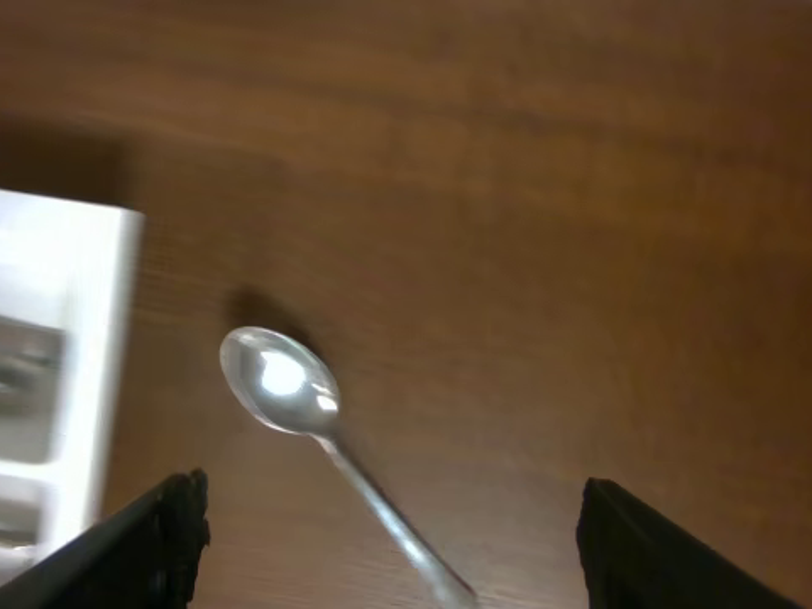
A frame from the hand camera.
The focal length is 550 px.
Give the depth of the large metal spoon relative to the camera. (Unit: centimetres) 28.5
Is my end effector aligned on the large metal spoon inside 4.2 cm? Nope.
